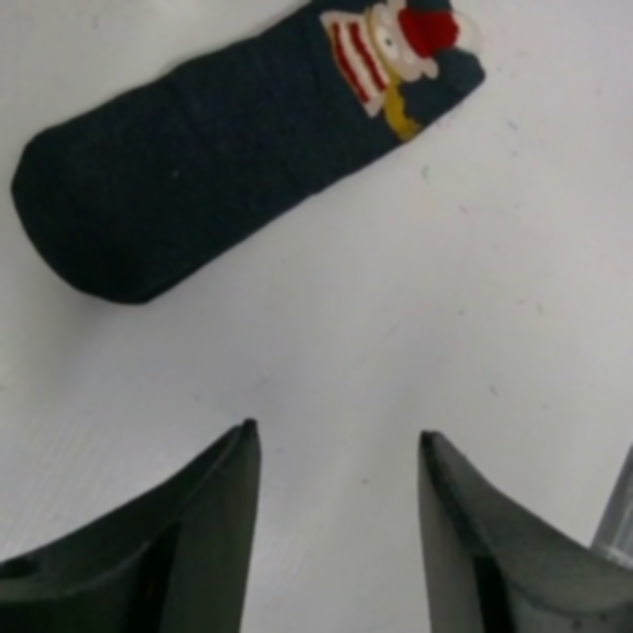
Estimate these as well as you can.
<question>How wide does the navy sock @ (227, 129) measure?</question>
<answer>Looks like 7.9 centimetres.</answer>
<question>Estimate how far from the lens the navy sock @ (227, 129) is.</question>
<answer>The camera is 31.6 centimetres from the navy sock @ (227, 129).</answer>
